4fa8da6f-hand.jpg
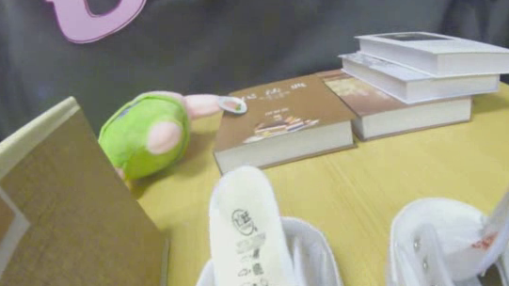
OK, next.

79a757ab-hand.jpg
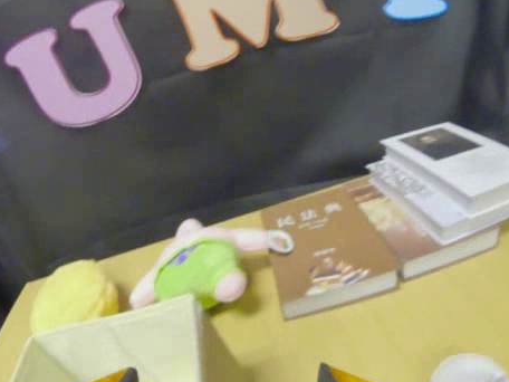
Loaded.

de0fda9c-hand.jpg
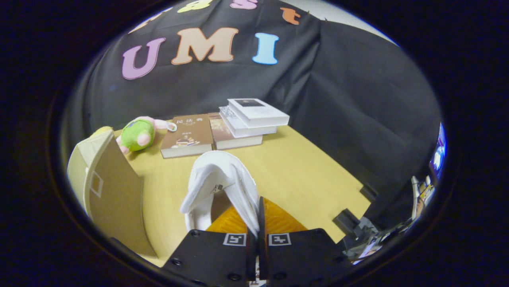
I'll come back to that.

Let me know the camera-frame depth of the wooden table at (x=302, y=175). about 13.6 in
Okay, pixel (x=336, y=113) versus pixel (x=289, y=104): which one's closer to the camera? pixel (x=336, y=113)
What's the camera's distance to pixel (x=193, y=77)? about 20.7 in
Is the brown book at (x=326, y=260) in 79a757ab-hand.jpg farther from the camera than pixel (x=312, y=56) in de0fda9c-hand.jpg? no
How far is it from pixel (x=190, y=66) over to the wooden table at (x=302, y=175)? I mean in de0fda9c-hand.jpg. about 29.3 in
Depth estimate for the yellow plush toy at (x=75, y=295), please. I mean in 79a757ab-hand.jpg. about 20.2 in
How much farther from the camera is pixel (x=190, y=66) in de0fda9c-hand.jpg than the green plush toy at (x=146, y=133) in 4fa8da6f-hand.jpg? 4.1 in
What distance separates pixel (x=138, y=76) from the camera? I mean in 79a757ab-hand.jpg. about 27.3 in
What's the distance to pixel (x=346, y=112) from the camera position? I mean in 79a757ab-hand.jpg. about 30.4 in
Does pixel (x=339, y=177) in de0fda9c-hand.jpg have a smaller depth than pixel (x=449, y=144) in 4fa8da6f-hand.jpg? no
